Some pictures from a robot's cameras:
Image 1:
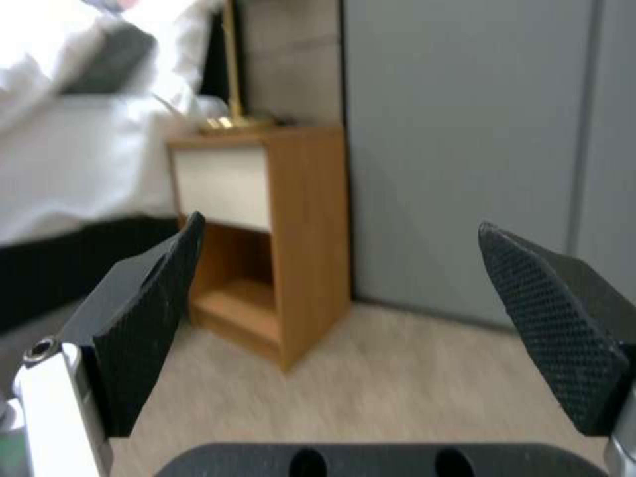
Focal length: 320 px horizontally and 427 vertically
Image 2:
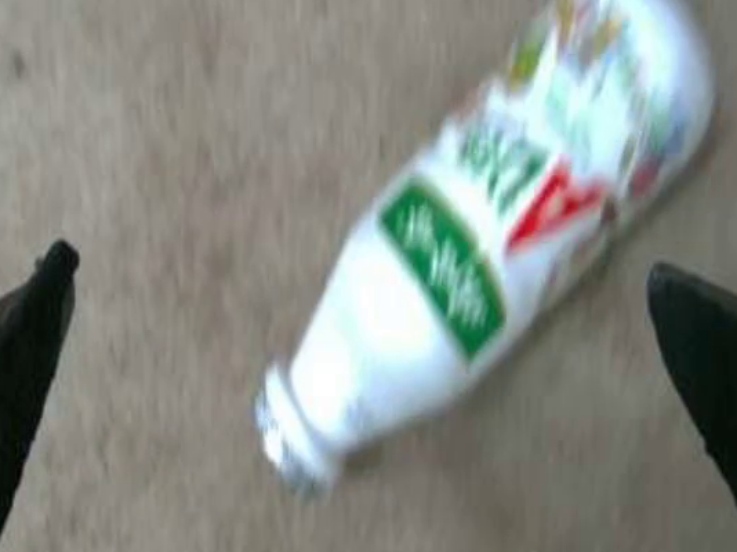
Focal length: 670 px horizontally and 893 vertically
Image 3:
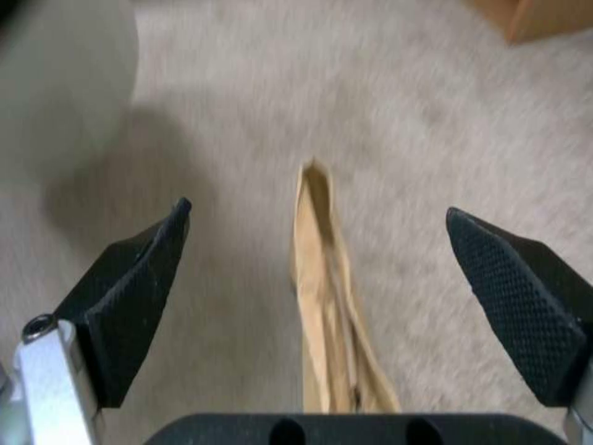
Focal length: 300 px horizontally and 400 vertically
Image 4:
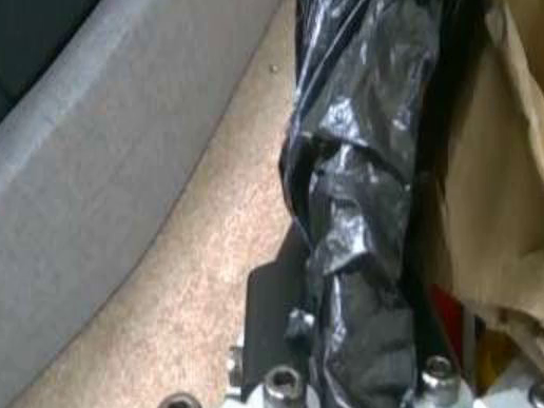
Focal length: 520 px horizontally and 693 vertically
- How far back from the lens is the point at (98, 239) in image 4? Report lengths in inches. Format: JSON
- {"result_in": 19.3}
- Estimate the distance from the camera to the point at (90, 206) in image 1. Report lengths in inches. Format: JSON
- {"result_in": 27.6}
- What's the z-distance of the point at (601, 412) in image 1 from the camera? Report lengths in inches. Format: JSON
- {"result_in": 2.9}
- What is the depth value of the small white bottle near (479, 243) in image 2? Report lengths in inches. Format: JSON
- {"result_in": 7.8}
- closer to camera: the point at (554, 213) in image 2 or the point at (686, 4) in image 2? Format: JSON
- {"result": "point at (554, 213) in image 2"}
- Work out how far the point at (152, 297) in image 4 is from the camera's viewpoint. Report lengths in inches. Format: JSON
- {"result_in": 20.9}
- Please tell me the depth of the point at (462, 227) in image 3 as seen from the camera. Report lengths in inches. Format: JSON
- {"result_in": 4.4}
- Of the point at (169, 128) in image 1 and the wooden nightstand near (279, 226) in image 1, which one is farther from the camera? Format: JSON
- {"result": "point at (169, 128) in image 1"}
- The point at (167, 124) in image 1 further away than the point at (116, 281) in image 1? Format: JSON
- {"result": true}
